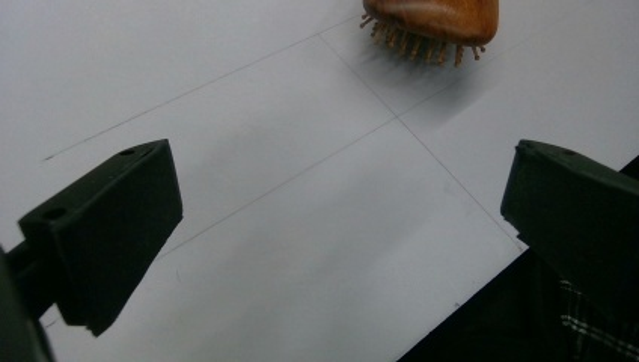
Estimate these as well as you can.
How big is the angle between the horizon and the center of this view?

64°.

